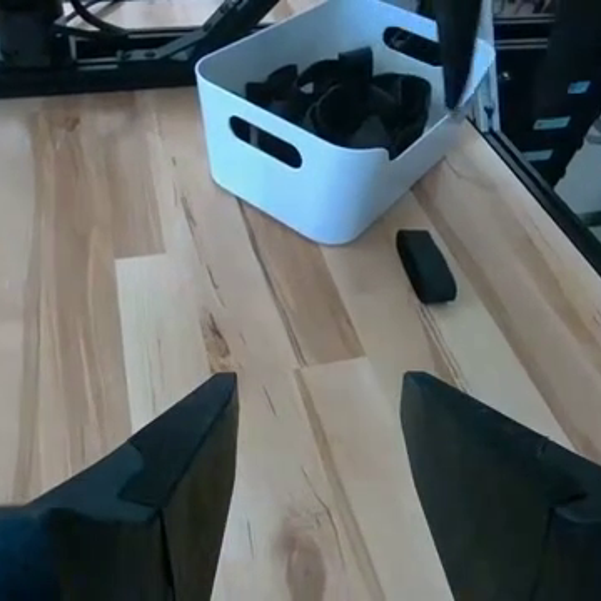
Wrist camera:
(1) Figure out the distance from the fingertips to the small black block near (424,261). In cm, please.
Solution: 25.2
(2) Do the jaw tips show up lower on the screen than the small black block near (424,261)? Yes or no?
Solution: yes
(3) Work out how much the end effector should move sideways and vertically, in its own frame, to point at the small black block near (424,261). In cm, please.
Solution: right by 8.2, then down by 3.6
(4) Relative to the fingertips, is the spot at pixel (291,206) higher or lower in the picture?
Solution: higher
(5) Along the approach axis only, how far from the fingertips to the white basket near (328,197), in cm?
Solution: 23.4
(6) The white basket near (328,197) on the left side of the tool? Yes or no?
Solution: no
